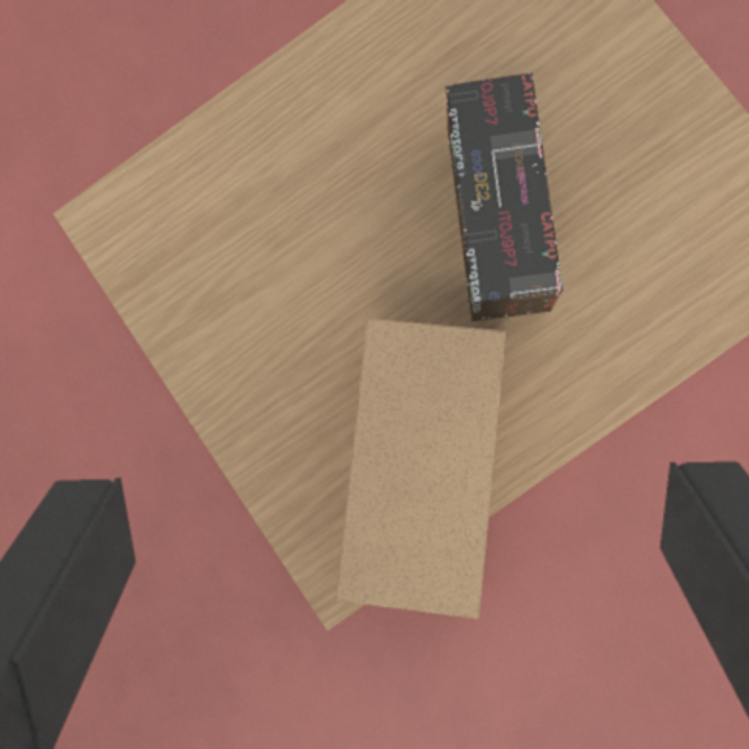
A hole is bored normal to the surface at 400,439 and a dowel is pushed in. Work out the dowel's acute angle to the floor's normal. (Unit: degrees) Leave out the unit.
0
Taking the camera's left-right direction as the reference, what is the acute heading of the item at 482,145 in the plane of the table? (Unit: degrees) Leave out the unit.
84
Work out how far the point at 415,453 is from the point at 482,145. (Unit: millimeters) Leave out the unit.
117
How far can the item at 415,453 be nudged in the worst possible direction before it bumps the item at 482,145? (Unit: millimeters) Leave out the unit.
9
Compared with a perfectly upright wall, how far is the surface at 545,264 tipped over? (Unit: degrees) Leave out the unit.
90
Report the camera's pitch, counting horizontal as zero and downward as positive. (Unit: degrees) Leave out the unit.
81
